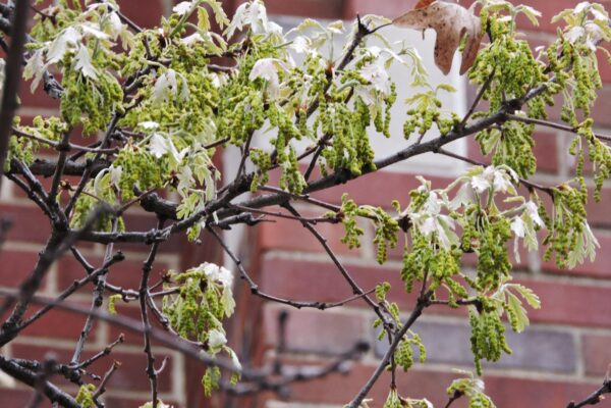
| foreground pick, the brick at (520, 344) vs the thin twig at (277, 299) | the thin twig |
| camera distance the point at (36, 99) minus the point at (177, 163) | 4.5 feet |
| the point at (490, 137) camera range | 4.6 feet |
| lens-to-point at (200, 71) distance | 4.5 feet |
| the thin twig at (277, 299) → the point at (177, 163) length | 0.6 feet |
